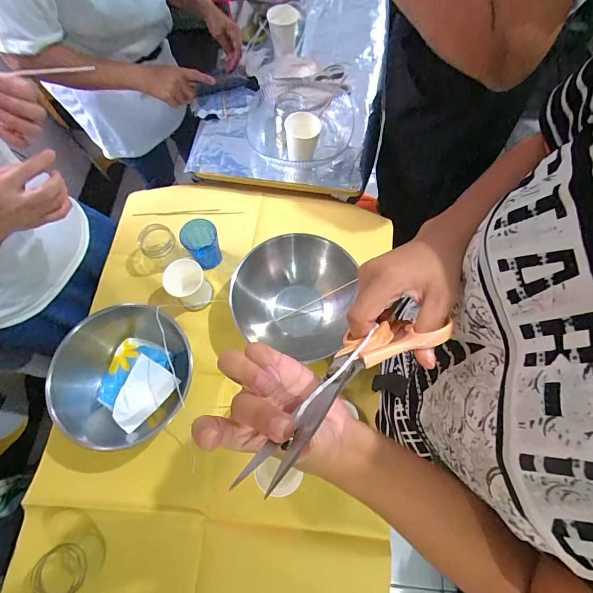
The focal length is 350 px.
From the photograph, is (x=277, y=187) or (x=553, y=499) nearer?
(x=553, y=499)

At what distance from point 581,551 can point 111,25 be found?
3.315ft

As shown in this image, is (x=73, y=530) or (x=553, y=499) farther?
(x=73, y=530)

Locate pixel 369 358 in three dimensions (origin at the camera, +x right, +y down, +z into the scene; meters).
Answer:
(0.048, 0.041, 0.229)

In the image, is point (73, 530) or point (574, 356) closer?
point (574, 356)

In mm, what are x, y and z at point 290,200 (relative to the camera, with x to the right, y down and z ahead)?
(-13, -218, 787)

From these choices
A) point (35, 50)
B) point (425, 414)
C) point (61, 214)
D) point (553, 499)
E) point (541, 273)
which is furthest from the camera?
point (35, 50)

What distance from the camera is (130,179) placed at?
1467 millimetres

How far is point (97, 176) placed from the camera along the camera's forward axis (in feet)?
4.63

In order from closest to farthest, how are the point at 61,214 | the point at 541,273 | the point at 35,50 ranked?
the point at 541,273 < the point at 61,214 < the point at 35,50

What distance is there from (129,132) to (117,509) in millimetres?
973

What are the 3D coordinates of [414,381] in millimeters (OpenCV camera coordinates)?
(112, 81, 330)

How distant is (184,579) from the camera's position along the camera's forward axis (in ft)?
1.82

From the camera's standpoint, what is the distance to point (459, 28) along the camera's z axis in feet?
1.59

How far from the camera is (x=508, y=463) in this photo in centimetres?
20.3

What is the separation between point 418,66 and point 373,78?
9.36 inches

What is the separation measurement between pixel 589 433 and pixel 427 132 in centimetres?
70.3

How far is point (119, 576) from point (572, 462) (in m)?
0.68

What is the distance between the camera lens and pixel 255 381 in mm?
201

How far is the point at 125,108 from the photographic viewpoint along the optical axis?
93.7 centimetres

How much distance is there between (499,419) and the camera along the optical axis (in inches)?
8.57

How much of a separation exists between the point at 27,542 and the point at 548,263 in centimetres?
82.9

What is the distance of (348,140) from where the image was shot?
2.587 feet
